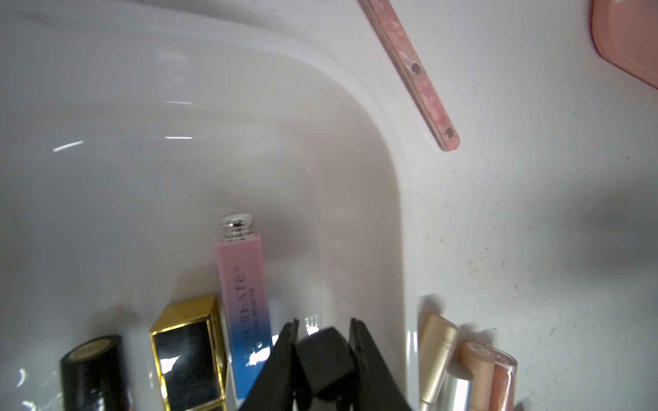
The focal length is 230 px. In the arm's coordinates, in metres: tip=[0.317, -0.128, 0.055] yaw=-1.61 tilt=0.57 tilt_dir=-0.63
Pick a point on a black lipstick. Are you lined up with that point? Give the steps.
Black lipstick: at (326, 359)
Where the gripper would land: (325, 331)
Gap right in the image: about -0.007 m
Gap up in the image: about 0.005 m (measured in the arm's xy plane; from this camera angle, the point appears below the landing spot)
Image right, in the arm's axes = (cos(yaw), sin(yaw)) = (cos(-1.61), sin(-1.61)) = (-0.039, -0.999)
Image up, in the arm's axes = (-sin(yaw), cos(yaw)) = (0.999, -0.039)
Move = gap right * image right + gap up * image up = -0.007 * (-0.039, -0.999) + 0.005 * (0.999, -0.039) = (0.005, 0.007) m
Goal = tip + move = (0.317, -0.128) + (0.005, 0.007) = (0.322, -0.121) m
Length of the move = sqrt(0.005^2 + 0.007^2) = 0.009 m
Lined up (within 0.02 m)? 0.009 < 0.02, so yes
